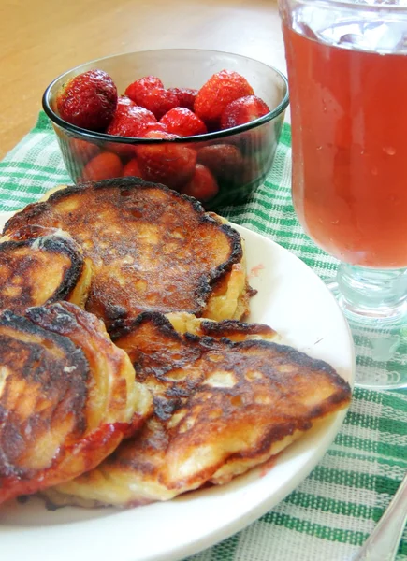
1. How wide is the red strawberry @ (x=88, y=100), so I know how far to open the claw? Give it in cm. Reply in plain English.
That'd be about 3.1 cm.
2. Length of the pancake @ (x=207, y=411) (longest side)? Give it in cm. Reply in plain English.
10.7 cm.
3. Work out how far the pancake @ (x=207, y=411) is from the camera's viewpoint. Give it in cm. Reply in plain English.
Maybe 32.6 cm.
